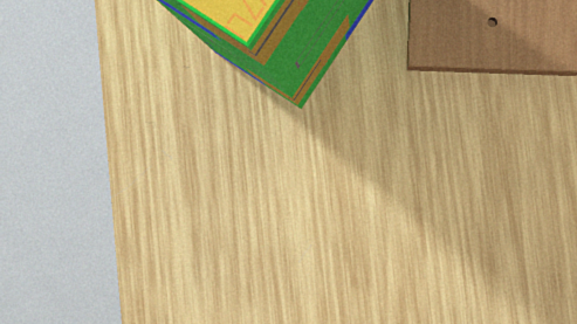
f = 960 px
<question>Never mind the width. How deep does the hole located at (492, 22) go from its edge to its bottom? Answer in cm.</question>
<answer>~0.7 centimetres</answer>
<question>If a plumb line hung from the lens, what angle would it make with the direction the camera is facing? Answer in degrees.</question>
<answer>~5 deg</answer>
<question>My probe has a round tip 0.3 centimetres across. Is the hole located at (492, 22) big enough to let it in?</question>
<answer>yes</answer>
